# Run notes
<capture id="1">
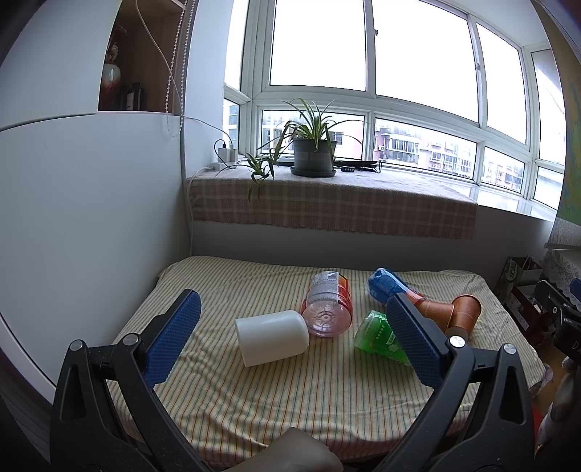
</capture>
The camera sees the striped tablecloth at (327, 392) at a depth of 245 mm.
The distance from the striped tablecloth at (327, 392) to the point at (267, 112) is 1376 mm.
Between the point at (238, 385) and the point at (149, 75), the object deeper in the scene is the point at (149, 75).
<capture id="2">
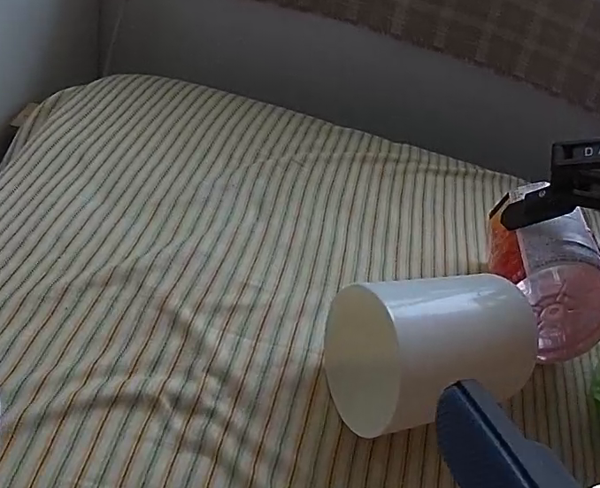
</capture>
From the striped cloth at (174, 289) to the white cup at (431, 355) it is 149 mm.
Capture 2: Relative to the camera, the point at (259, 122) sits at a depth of 458 mm.
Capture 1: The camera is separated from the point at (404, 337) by 82 mm.
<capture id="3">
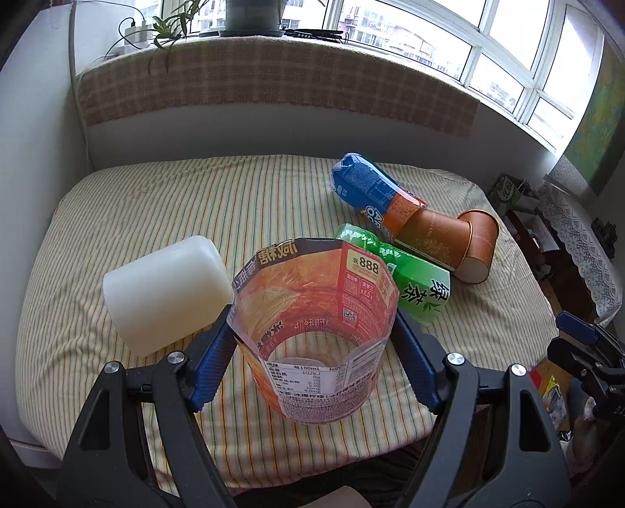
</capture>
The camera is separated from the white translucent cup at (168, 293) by 139 mm.
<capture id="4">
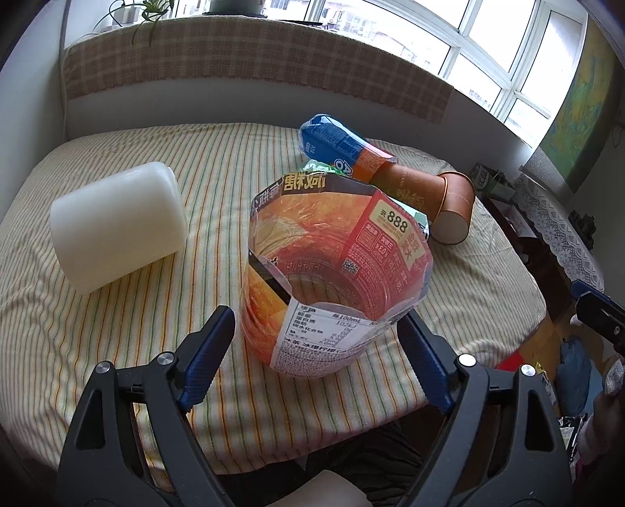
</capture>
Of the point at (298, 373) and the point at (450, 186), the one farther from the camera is the point at (450, 186).
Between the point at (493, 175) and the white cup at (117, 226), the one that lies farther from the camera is the point at (493, 175).
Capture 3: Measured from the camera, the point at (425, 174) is 424 mm away.
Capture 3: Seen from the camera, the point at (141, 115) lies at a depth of 327 mm.
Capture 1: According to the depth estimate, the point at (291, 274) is 519 mm from the camera.
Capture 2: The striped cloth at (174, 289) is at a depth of 301 mm.
